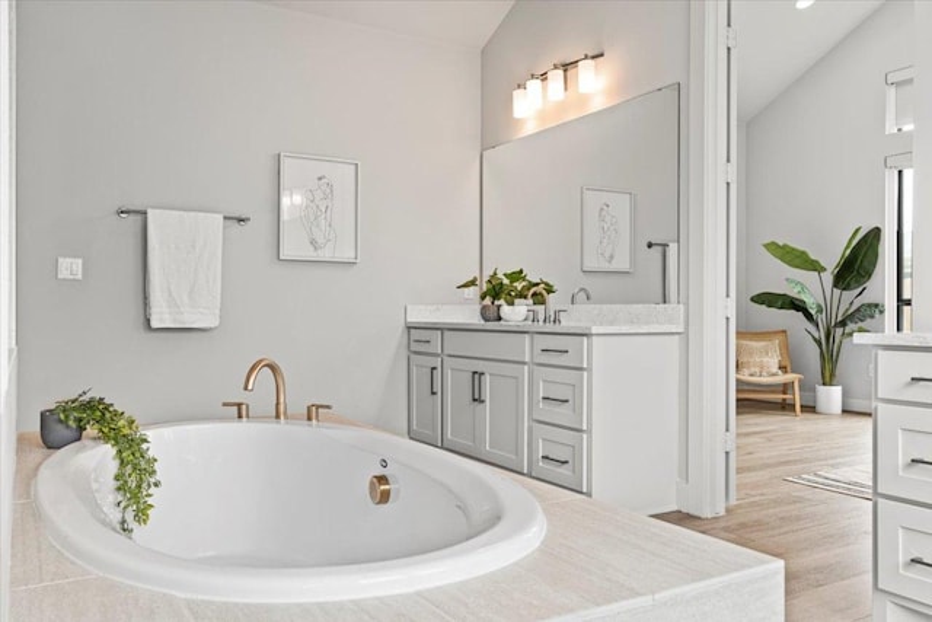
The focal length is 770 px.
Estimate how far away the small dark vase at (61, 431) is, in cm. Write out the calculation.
Opposite edges: (39, 431), (83, 431)
True size ≈ 14.0 cm
Size in the image = 83 - 39 = 44 px
Distance from the camera = focal length * true size / size in the image = 770 * 14.0 / 44 = 245.0 cm
